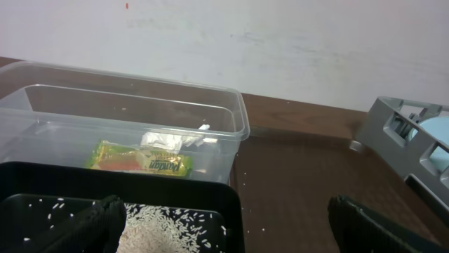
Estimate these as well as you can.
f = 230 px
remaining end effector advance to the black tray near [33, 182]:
13.0cm
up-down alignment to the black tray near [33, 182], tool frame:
9.6cm down
